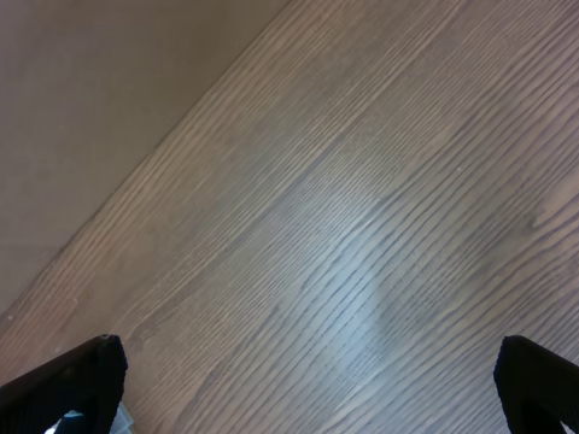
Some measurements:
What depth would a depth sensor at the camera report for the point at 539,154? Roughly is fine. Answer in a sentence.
The estimated depth of the point at 539,154 from the camera is 38 centimetres.
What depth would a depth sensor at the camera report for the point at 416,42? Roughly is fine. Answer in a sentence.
The estimated depth of the point at 416,42 from the camera is 43 centimetres.
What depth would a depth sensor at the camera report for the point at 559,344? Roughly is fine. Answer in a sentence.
The estimated depth of the point at 559,344 from the camera is 35 centimetres.
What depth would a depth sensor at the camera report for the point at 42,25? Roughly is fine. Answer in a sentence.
The estimated depth of the point at 42,25 from the camera is 32 centimetres.
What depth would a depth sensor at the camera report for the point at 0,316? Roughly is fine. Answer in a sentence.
The estimated depth of the point at 0,316 from the camera is 54 centimetres.
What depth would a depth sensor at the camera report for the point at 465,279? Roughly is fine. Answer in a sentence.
The estimated depth of the point at 465,279 from the camera is 38 centimetres.
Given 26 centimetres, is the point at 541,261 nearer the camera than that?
No
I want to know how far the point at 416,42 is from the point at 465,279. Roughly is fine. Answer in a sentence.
distance from the point at 416,42 to the point at 465,279 is roughly 26 centimetres
